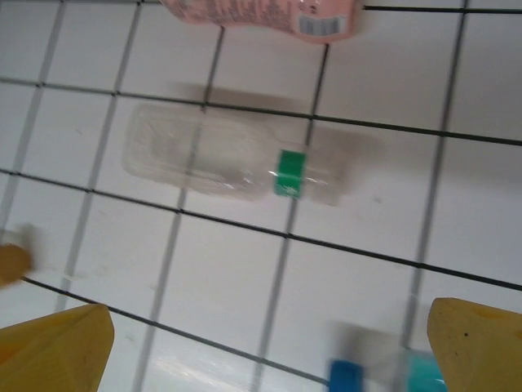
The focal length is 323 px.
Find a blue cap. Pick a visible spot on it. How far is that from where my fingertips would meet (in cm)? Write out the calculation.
Where the fingertips would meet: pixel (268, 318), depth ≈ 9.3 cm
Blue cap: pixel (347, 378), depth ≈ 20.1 cm
Ahead = object depth − fingertip depth = 20.1 − 9.3 = 10.8 cm
Right of the fingertips ≈ 5.2 cm
Down from the fingertips ≈ 7.8 cm
Total distance = √(ahead² + right² + down²) = √(10.8² + 5.2² + 7.8²) = 14.3 cm
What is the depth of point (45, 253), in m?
0.32
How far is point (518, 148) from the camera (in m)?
0.23
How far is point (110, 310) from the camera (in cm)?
29.0
